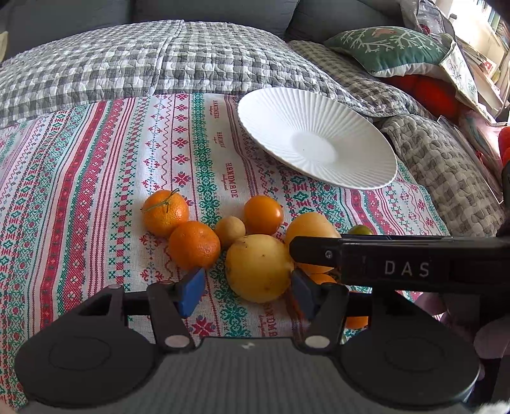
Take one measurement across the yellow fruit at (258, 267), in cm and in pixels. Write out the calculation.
Actual size ≈ 4.8 cm
Edges: (250, 301), (266, 235)
Size in the image = √((266 − 250)² + (301 − 235)²) = 68 px
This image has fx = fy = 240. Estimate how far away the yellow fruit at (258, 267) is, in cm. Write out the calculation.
Depth = focal length × actual size ÷ size in the image = 240 × 4.8 ÷ 68 = 16.9 cm
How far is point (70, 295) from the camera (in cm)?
13.5
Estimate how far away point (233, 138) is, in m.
0.284
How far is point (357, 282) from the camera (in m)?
0.095
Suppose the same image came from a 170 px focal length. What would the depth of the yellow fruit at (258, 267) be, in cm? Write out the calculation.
Depth = focal length × actual size ÷ size in the image = 170 × 4.8 ÷ 68 = 12.0 cm
